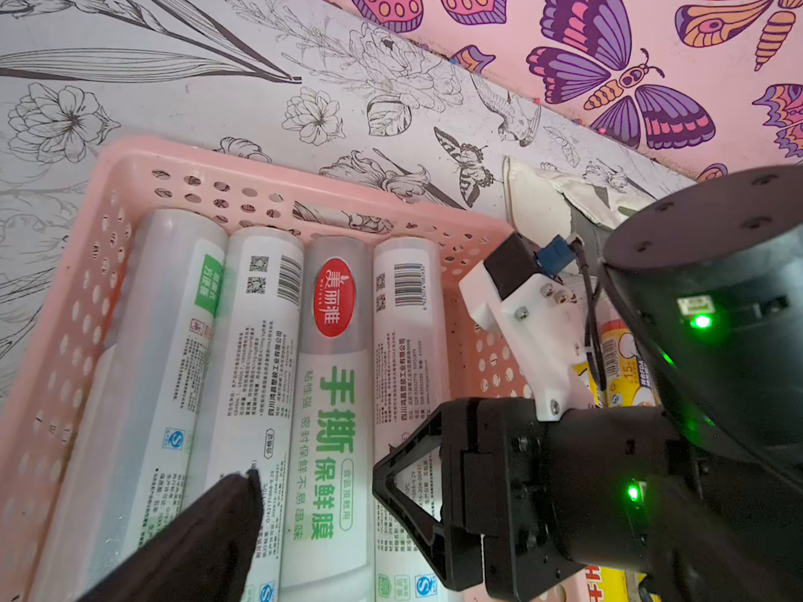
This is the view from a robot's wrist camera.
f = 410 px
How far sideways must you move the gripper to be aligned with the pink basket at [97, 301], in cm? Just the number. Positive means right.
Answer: -17.3
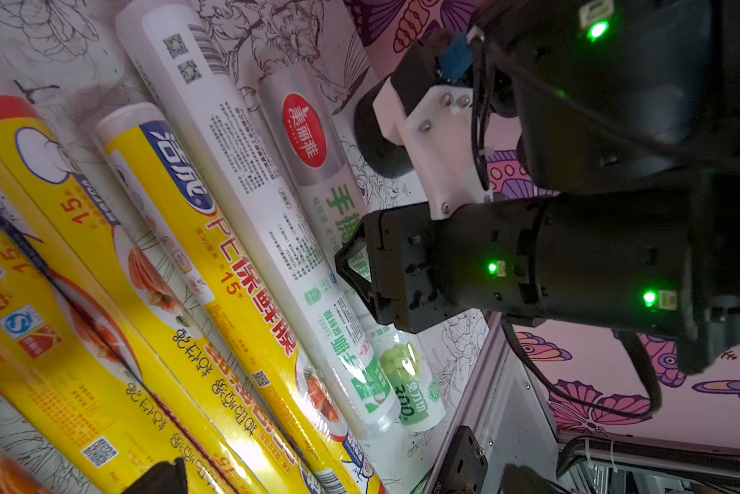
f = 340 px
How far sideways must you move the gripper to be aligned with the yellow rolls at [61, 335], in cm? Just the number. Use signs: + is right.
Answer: -12.0
